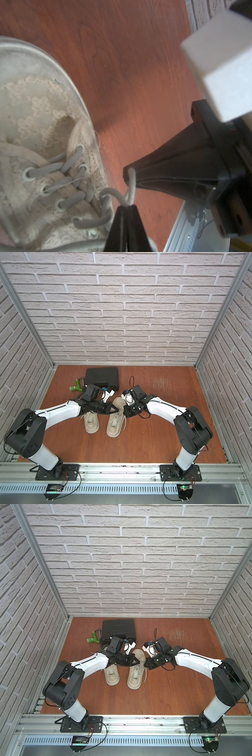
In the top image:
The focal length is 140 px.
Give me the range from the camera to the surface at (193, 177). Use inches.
3.9
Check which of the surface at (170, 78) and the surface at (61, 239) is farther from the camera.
surface at (170, 78)
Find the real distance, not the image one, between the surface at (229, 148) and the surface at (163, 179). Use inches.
2.1
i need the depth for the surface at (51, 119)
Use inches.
4.5
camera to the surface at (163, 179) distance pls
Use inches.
4.5
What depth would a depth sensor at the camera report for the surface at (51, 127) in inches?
4.5
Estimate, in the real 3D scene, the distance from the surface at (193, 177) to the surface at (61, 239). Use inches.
4.2
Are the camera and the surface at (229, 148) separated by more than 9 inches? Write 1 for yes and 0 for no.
0
